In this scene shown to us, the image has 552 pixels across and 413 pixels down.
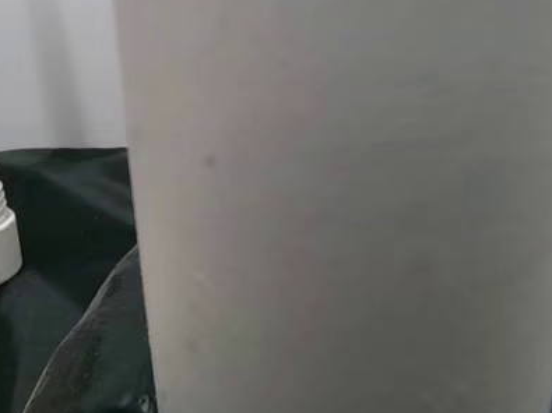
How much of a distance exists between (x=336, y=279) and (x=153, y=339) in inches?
0.80

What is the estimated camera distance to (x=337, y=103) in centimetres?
4.6

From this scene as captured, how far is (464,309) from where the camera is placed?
0.054 m

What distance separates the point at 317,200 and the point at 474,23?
19 millimetres

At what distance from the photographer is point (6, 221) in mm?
348

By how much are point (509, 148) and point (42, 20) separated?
480 millimetres

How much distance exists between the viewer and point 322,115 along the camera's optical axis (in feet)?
0.152

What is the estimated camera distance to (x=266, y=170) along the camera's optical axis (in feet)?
0.162

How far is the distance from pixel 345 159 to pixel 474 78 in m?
0.012

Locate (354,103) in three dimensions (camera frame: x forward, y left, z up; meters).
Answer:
(0.046, -0.006, 0.008)

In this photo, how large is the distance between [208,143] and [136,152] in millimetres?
10

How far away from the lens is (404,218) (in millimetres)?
49

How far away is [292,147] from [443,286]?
0.019m

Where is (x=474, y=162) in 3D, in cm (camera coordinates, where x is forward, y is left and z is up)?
(4.8, -1.7, 0.4)

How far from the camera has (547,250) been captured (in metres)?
0.055

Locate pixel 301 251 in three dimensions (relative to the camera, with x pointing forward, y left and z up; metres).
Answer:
(0.051, -0.002, -0.004)

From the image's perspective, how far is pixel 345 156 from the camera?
1.87 inches

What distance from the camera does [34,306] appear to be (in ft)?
1.062
